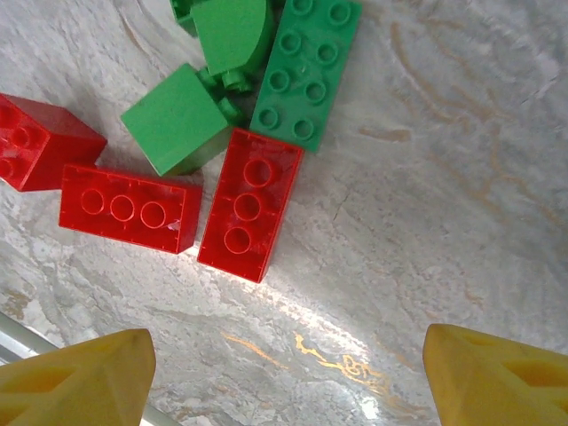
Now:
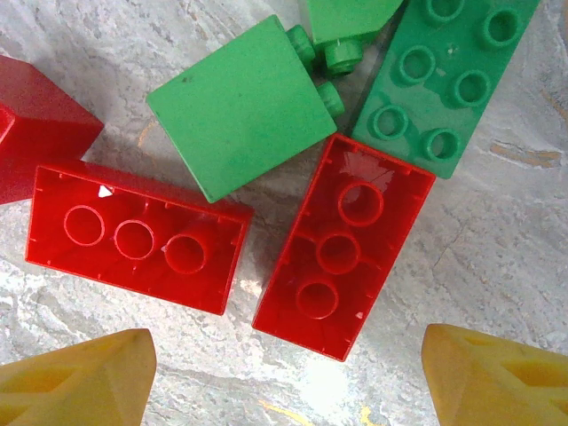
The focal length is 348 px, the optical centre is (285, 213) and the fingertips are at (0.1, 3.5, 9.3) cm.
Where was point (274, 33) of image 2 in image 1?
[188, 72]
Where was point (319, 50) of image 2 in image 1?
[219, 78]
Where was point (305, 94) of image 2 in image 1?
[208, 105]
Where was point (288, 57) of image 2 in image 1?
[197, 85]
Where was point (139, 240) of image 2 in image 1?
[126, 208]
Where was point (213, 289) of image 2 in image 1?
[171, 237]
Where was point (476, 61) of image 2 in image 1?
[318, 75]
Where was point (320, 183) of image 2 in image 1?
[229, 160]
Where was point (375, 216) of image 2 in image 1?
[268, 180]
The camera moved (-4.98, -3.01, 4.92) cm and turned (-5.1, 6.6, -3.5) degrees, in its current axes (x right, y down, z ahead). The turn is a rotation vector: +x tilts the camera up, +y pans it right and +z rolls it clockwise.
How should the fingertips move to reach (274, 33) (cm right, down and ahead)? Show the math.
In image 1: (188, 72)
Lens distortion: small
With the camera's turn undone = (188, 72) rotated by (5.1, -6.6, 3.5) degrees = (149, 20)
Disparity in x = 149 - 274 = -125 px
Pixels from centre = 149 - 285 = -136 px
Depth = (focal length · move right - pixels from centre · move ahead) / disparity = (348 · (-4.98) - (-136) · 4.92) / (-125) = (-1733.04 - (-669.12)) / (-125) = -1063.92 / (-125) = 8.5 cm
Right of the camera = (x - centre x) · depth / focal length = (274 - 285) · 8.5 / 348 = -0.3 cm
Down from the camera = (y - centre y) · depth / focal length = (33 - 213) · 8.5 / 348 = -4.4 cm
From the fingertips = (right, down, depth) - fingertips = (-0.3, -4.4, 8.5) - (0.1, 3.5, 9.3) = (-0.4, -7.9, -0.8) cm
Would closing now pinch that exact spot? no
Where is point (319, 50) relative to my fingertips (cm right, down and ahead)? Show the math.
In image 1: (219, 78)
Lens distortion: small
With the camera's turn undone = (219, 78) rotated by (5.1, -6.6, 3.5) degrees = (183, 31)
Disparity in x = 183 - 319 = -136 px
Pixels from centre = 183 - 285 = -102 px
Depth = (focal length · move right - pixels from centre · move ahead) / disparity = (348 · (-4.98) - (-102) · 4.92) / (-136) = (-1733.04 - (-501.84)) / (-136) = -1231.2 / (-136) = 9.1 cm
Right of the camera = (x - centre x) · depth / focal length = (319 - 285) · 9.1 / 348 = 0.9 cm
Down from the camera = (y - centre y) · depth / focal length = (50 - 213) · 9.1 / 348 = -4.3 cm
From the fingertips = (right, down, depth) - fingertips = (0.9, -4.3, 9.1) - (0.1, 3.5, 9.3) = (0.8, -7.8, -0.2) cm
Would closing now pinch that exact spot? no
